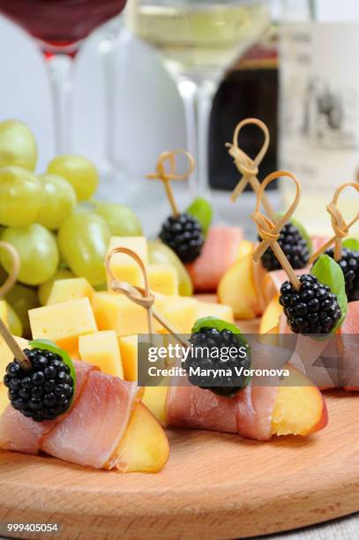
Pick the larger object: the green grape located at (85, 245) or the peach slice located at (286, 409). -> peach slice
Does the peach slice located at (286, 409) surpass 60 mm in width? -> no
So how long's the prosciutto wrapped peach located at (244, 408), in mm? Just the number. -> 64
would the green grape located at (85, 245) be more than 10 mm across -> yes
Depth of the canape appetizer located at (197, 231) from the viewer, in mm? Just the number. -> 669
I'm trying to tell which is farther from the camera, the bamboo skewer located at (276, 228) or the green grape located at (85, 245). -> green grape
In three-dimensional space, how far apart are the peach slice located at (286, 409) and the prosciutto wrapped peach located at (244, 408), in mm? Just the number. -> 15
